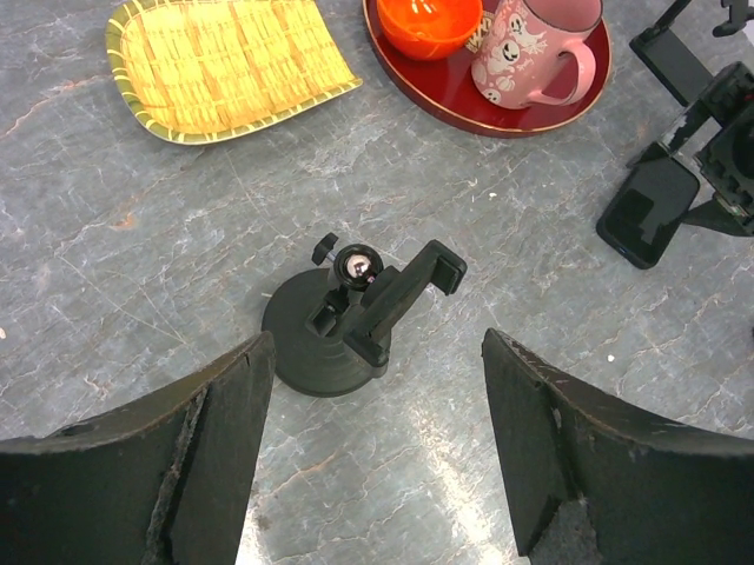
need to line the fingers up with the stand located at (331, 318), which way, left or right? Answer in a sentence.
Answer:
Measured against the claw, the stand located at (331, 318) lies left.
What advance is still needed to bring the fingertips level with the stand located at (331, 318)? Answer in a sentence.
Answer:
The fingertips would draw level with the stand located at (331, 318) after a forward move of 2.8 inches.
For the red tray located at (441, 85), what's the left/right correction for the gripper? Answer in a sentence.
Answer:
With respect to the gripper tips, the lateral displacement of the red tray is 2.6 inches to the right.
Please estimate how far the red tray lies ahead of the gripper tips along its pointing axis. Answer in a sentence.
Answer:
The approach-axis offset between the TCP and the red tray is 16.1 inches.
